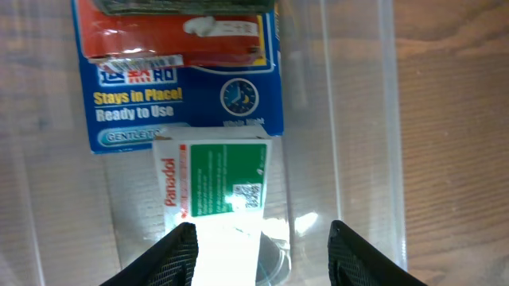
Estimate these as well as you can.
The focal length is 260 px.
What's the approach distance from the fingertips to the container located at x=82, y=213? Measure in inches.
roughly 2.0 in
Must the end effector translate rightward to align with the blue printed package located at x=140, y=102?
no
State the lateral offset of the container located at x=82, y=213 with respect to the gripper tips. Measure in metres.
0.105 m to the left
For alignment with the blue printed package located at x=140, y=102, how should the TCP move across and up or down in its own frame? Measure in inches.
2.2 in to the left and 1.4 in up
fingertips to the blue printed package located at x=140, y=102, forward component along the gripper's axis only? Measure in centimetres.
roughly 5.3 cm
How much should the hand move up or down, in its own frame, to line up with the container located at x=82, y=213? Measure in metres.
0.035 m down
